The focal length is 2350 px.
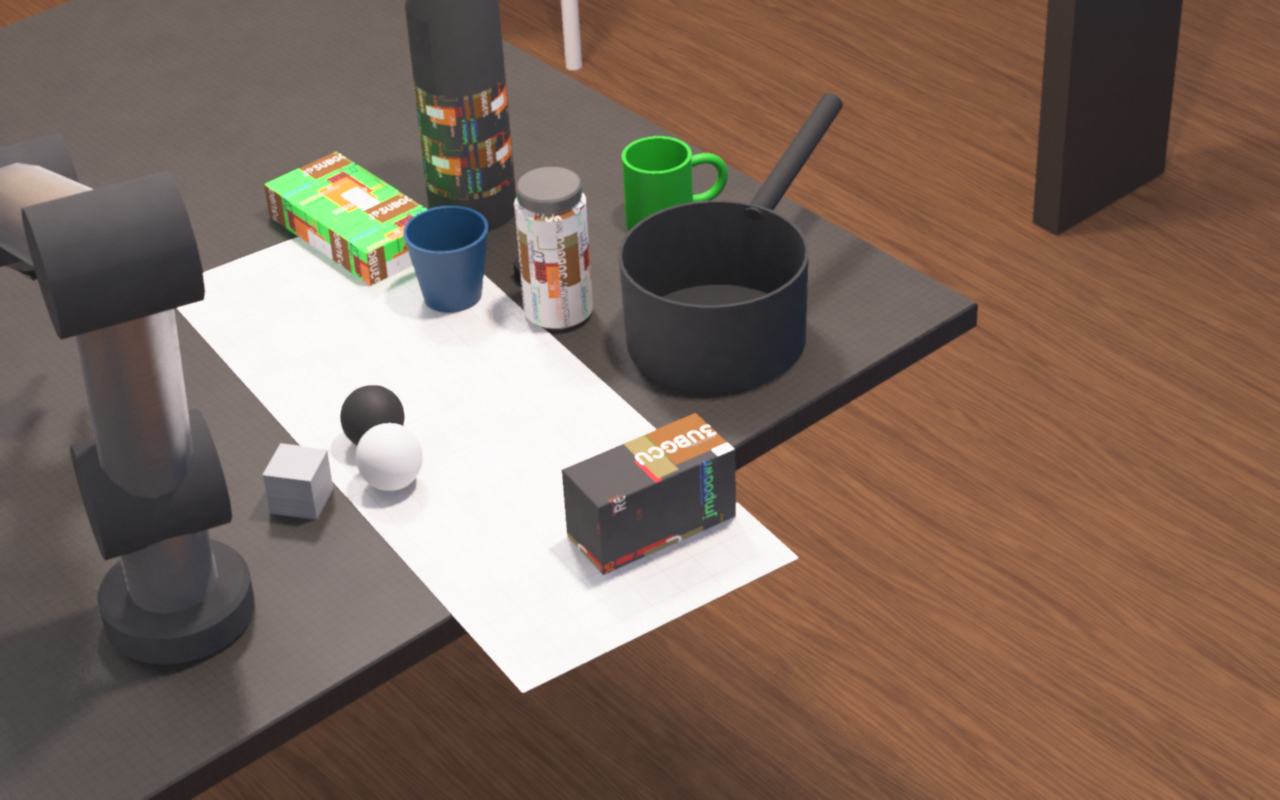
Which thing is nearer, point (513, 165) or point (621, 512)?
point (621, 512)

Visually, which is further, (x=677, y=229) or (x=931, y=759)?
(x=931, y=759)

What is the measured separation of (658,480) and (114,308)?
0.50 meters

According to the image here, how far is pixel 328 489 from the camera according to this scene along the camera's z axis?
6.556 feet

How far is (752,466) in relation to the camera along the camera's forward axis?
3203mm

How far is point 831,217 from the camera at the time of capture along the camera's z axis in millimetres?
3679

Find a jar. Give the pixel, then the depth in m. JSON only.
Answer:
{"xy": [553, 247], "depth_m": 2.114}

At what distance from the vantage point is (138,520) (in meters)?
1.76

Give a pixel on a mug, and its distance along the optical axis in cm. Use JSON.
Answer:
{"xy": [663, 176], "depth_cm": 224.3}

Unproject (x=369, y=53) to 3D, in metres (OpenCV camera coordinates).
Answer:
(-0.300, -0.384, 2.607)

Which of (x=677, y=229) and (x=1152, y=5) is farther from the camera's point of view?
(x=1152, y=5)

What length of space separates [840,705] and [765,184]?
881mm

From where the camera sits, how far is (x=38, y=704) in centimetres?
181.8

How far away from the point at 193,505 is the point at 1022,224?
83.08 inches

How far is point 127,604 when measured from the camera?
6.078ft

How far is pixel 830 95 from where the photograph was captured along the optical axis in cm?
224.8

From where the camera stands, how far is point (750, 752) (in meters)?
2.78

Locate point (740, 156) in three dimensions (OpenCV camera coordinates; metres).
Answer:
(0.164, -0.397, 3.833)

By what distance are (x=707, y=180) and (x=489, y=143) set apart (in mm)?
242
